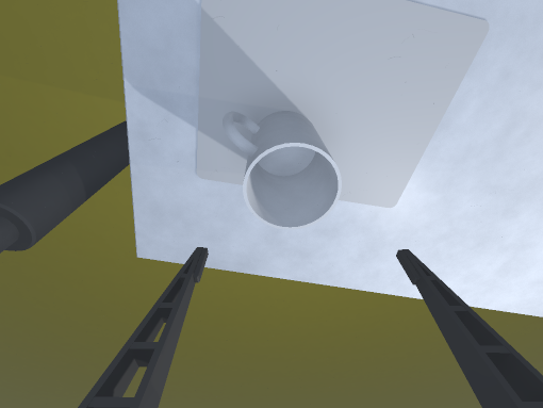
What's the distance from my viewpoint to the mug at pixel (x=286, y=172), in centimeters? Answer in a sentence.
Relative to the camera, the mug at pixel (x=286, y=172) sits at a depth of 32.2 centimeters.
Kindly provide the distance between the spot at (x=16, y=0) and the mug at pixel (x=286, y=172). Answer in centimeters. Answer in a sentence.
The spot at (x=16, y=0) and the mug at pixel (x=286, y=172) are 132.0 centimeters apart.
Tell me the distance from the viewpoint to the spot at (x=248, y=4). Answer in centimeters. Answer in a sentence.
From the viewpoint of this photo, the spot at (x=248, y=4) is 23.4 centimeters away.
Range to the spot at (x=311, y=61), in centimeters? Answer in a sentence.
The spot at (x=311, y=61) sits 26.0 centimeters from the camera.
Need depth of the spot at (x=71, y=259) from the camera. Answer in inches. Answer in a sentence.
Looking through the camera, the spot at (x=71, y=259) is about 62.7 inches away.
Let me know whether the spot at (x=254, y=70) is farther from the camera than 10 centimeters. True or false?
true
